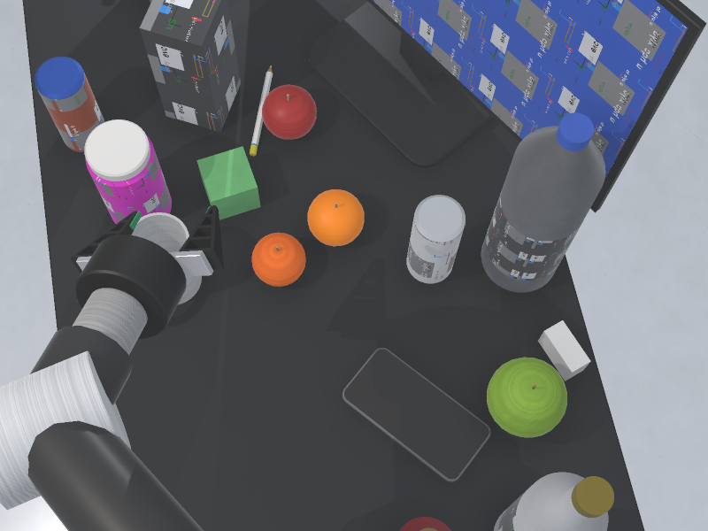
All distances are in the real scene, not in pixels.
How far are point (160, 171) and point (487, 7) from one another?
38.8 cm

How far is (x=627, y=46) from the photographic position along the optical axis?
91.5 cm

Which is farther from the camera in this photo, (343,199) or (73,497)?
(343,199)

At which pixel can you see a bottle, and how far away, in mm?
[560,505], 881 mm

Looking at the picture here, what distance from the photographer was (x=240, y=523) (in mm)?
1110

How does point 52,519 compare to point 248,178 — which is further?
point 52,519

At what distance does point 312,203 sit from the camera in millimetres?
1193

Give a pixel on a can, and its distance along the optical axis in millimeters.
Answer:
(68, 100), 1144 millimeters

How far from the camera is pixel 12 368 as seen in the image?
1.899 meters

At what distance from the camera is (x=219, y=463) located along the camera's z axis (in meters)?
1.132

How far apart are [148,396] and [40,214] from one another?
0.955 m

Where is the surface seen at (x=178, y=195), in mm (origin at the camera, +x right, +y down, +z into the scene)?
(-205, -82, 1242)

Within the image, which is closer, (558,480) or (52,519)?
(558,480)

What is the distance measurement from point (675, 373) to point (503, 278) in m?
0.860

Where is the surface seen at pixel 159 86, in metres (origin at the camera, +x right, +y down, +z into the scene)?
(-0.221, -0.204, 1.210)

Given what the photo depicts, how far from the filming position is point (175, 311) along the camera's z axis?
119.1 cm

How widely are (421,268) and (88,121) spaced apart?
1.347 ft

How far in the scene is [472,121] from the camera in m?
1.272

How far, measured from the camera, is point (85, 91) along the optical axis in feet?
3.802
